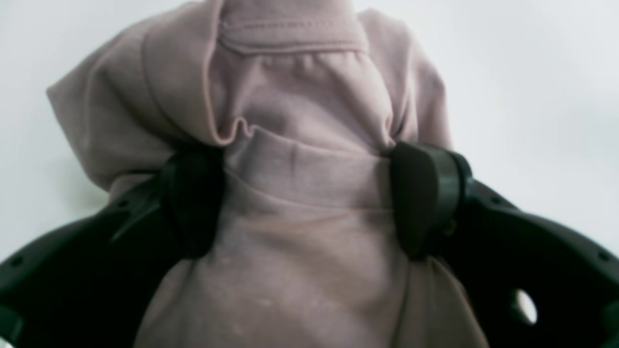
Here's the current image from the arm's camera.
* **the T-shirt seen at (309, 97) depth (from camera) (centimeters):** 8.5
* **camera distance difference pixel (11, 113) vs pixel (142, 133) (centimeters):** 6.3
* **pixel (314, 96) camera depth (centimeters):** 8.5
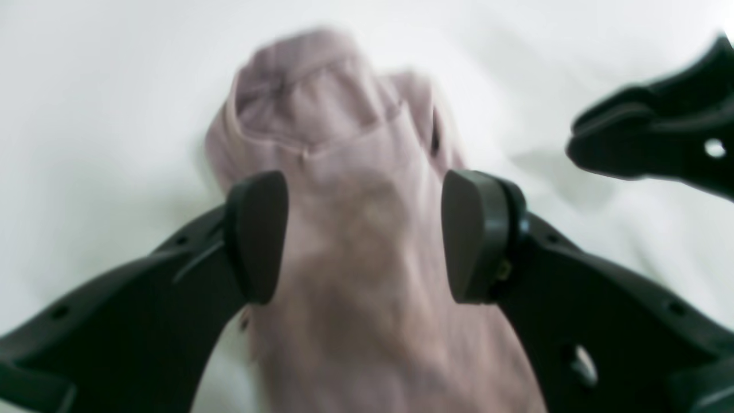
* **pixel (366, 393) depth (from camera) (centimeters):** 17.6
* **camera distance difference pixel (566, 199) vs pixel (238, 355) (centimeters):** 3.6
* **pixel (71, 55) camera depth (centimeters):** 25.4
